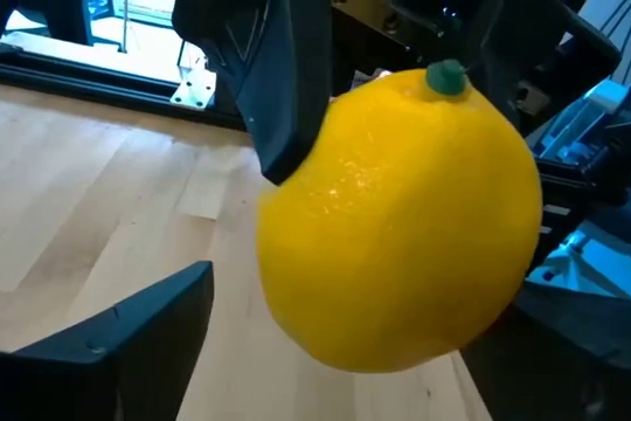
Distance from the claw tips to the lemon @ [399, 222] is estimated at 52 mm.
